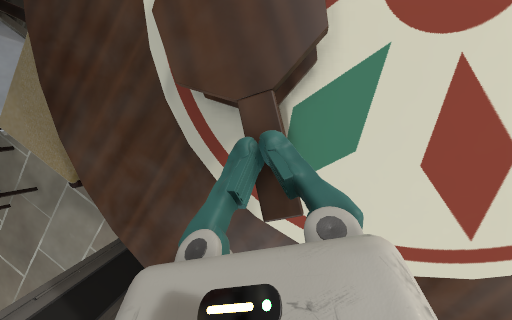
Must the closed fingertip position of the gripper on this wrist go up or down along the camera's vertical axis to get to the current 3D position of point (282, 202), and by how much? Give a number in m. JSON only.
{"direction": "down", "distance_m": 0.037}

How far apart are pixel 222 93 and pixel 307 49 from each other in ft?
0.220

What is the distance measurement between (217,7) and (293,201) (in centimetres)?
15.8

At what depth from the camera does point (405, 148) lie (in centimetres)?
18.4

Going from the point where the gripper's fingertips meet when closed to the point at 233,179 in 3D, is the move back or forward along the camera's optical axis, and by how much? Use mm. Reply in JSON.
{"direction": "back", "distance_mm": 27}

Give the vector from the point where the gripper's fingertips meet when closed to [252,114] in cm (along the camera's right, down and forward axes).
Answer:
(-0.6, -2.4, 1.1)

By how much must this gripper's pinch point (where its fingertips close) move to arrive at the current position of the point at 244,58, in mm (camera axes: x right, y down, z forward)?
(-12, -66, 15)

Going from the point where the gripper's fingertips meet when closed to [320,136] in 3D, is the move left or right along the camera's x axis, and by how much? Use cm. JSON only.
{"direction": "right", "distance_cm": 6.4}

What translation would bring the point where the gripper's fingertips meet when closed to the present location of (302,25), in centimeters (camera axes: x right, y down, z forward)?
(2.9, -8.5, 0.8)

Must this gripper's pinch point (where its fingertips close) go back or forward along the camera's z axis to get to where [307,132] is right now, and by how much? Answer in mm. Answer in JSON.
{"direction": "forward", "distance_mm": 75}

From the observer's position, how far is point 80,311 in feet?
1.574

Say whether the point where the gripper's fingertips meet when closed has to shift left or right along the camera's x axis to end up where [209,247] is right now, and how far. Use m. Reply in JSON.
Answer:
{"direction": "left", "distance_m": 0.021}

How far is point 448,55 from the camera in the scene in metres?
0.168

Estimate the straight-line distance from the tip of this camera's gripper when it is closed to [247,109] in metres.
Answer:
0.032

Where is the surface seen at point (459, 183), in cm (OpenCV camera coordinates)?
(19.7, 2.3, 18.1)

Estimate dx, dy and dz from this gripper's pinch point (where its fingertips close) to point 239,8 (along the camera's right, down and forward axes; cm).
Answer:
(-1.6, -10.6, 1.9)

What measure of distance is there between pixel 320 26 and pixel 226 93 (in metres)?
0.079

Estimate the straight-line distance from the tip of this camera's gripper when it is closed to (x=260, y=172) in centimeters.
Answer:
1.9

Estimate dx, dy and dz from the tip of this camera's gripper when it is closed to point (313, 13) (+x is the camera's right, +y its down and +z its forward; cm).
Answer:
(3.6, -9.2, 0.6)

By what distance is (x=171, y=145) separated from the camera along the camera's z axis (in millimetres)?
227
